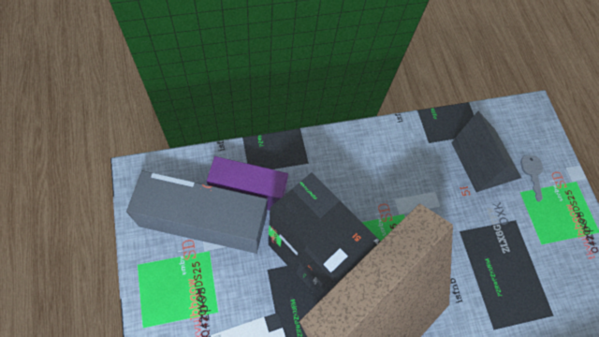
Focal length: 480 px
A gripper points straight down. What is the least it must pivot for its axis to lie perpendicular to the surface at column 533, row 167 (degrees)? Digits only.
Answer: 0
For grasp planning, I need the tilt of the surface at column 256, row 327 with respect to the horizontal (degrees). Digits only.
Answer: 0
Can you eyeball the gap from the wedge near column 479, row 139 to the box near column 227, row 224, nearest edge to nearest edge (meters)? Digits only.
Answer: 0.24
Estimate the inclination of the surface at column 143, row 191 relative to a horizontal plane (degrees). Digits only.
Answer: 0
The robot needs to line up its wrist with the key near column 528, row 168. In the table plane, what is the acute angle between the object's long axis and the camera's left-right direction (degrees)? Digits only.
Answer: 90
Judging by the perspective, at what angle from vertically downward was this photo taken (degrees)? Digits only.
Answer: 23
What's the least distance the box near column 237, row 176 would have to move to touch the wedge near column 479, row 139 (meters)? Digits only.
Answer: 0.21
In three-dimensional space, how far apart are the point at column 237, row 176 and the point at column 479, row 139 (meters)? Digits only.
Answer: 0.26
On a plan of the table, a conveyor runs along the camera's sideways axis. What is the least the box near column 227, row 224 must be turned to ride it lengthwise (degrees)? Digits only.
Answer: 12
